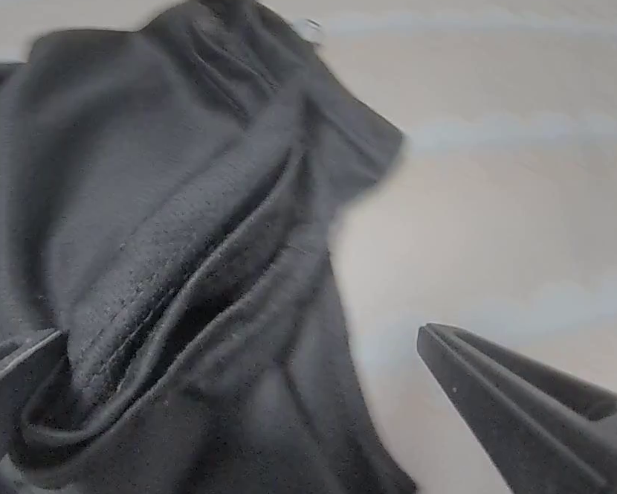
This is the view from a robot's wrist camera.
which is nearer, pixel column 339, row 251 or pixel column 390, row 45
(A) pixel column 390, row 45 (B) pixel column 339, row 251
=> B
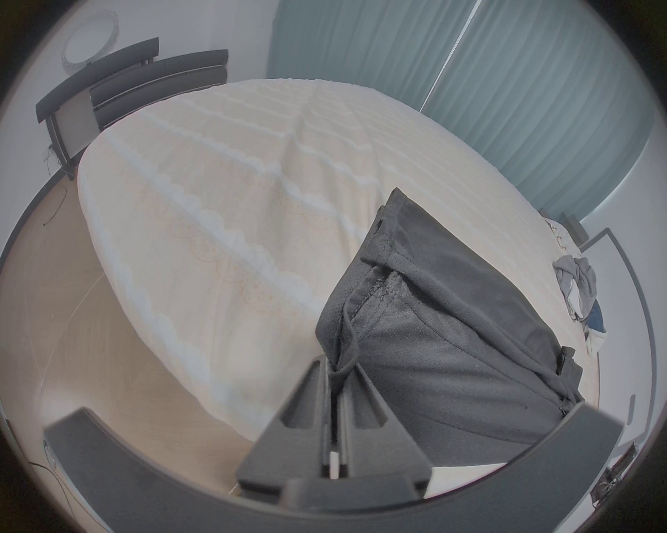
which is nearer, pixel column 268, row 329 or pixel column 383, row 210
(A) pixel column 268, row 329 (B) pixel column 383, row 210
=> A
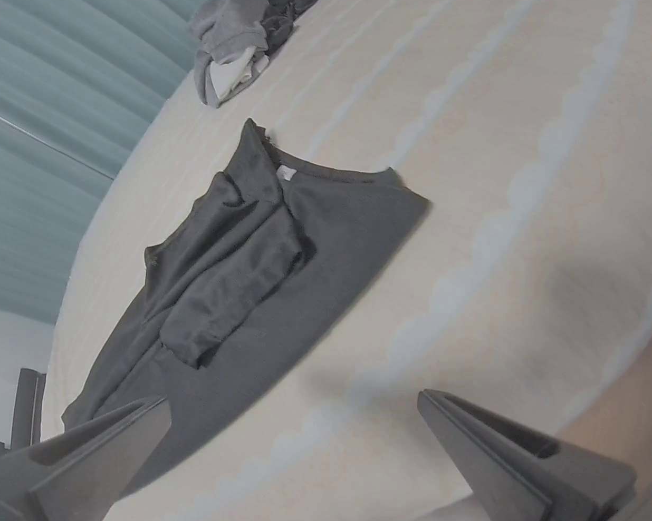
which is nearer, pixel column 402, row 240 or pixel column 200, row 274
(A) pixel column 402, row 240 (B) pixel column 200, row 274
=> A
